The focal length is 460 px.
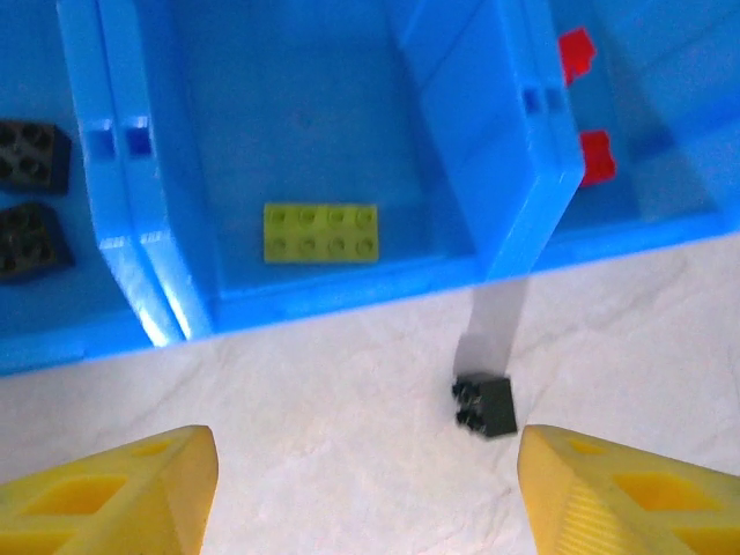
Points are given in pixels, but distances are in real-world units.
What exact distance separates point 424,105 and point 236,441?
0.215 meters

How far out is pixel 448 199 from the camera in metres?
0.250

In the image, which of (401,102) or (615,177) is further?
(615,177)

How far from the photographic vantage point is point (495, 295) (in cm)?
28.5

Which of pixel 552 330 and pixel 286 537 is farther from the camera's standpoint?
pixel 552 330

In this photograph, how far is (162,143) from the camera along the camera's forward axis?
0.523ft

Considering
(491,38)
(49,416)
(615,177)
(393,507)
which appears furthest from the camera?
(615,177)

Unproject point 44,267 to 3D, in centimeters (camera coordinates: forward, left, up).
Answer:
(22.0, 15.6, 0.6)

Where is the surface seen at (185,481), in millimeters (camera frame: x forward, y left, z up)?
(79, 31, -36)

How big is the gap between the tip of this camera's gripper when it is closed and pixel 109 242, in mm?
105

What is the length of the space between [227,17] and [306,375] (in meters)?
0.214

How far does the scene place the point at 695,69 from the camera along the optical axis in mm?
254

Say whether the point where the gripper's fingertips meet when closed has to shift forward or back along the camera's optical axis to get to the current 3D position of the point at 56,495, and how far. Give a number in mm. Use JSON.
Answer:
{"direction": "back", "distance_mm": 25}

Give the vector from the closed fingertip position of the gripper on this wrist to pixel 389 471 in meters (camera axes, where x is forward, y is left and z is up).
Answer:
(0.169, -0.014, -0.076)

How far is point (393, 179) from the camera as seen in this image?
27.5 cm

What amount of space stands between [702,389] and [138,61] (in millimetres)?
378

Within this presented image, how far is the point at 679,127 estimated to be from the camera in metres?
0.270

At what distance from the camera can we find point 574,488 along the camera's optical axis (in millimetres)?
70

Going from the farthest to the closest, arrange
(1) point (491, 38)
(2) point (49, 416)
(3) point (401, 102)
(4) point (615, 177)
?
(4) point (615, 177) > (3) point (401, 102) > (2) point (49, 416) > (1) point (491, 38)

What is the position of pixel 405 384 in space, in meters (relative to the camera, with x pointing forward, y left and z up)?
(0.268, -0.025, -0.062)

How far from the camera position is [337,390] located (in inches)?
10.23

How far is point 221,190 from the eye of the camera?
0.255 metres

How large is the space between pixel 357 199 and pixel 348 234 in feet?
0.085

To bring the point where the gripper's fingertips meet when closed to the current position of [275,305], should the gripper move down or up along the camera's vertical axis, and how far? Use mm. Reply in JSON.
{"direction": "up", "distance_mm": 23}

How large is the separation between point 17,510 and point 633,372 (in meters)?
0.331

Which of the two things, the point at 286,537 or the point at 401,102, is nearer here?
the point at 286,537

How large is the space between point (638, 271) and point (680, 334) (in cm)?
5.3
